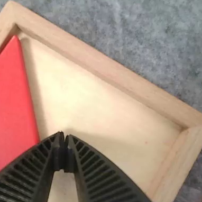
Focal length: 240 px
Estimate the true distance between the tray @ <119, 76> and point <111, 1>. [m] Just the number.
0.046
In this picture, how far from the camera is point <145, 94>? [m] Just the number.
0.136
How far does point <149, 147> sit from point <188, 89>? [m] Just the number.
0.040
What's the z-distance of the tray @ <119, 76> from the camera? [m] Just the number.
0.135
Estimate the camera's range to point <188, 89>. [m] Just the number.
0.142
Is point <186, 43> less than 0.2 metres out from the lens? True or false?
True.
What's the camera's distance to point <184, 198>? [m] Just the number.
0.138
